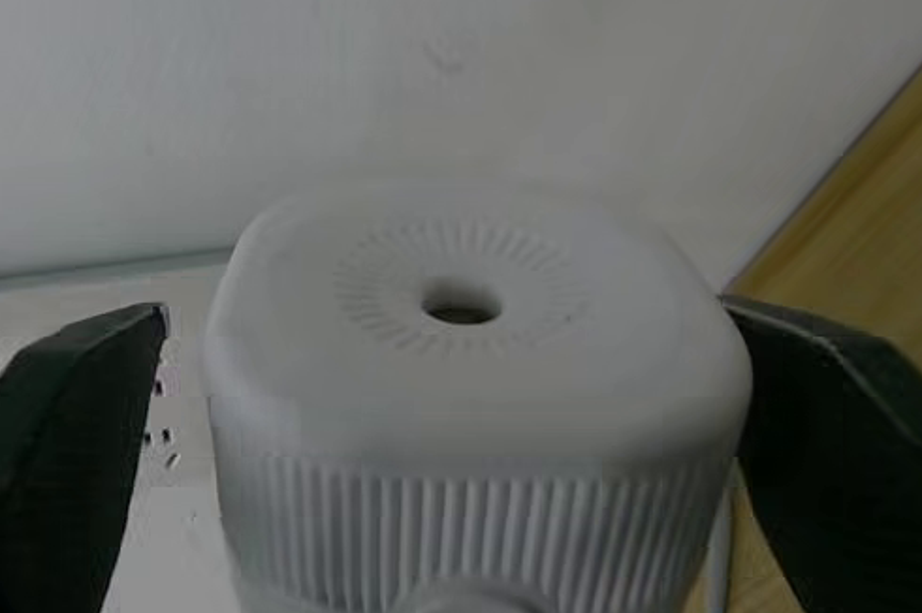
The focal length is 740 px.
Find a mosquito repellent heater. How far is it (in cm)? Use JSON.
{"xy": [480, 386], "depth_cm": 6.8}
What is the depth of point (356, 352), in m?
0.07
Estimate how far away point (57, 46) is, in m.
0.18
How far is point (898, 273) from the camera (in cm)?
22.8
